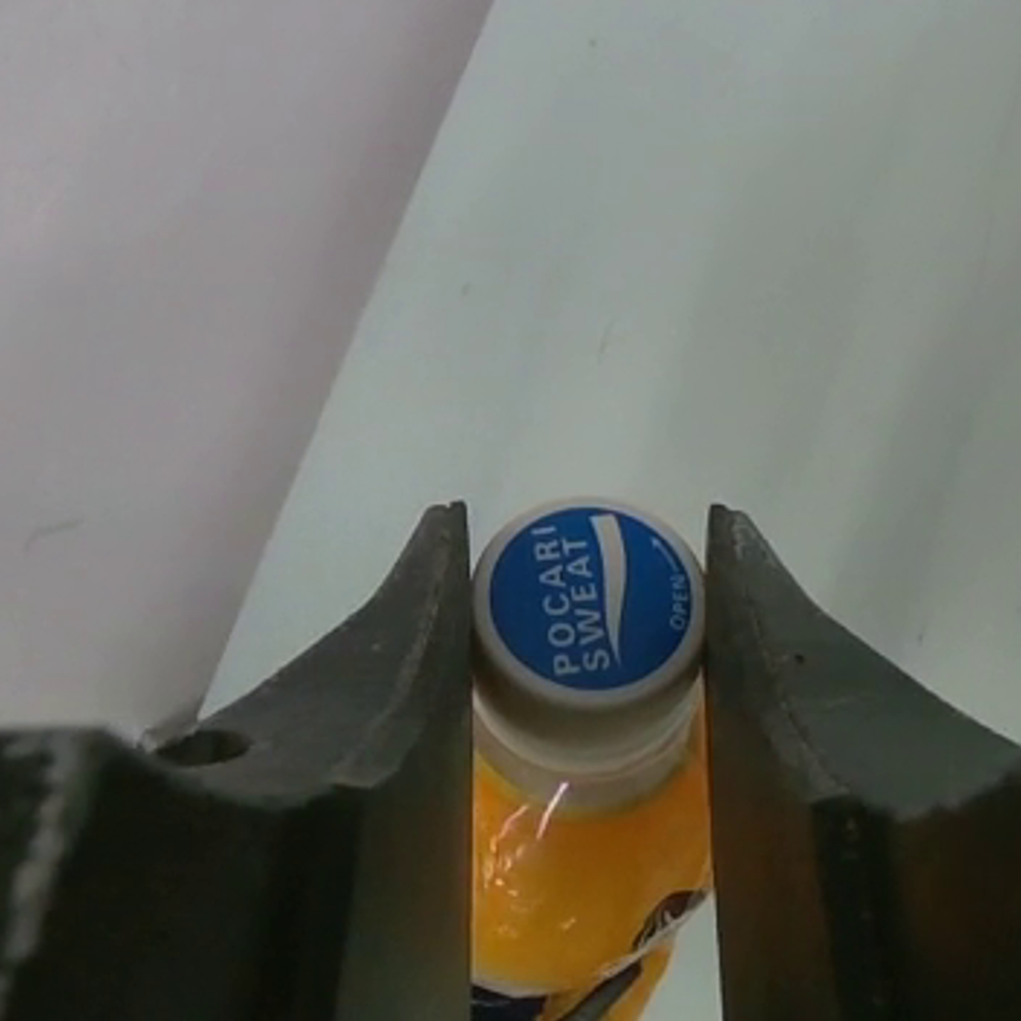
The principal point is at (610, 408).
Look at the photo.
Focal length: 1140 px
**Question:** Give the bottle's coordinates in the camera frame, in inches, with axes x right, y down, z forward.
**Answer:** (-0.1, 2.2, 5.8)

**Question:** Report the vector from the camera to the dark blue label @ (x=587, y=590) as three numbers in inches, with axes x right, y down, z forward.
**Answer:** (-0.1, 0.8, 5.1)

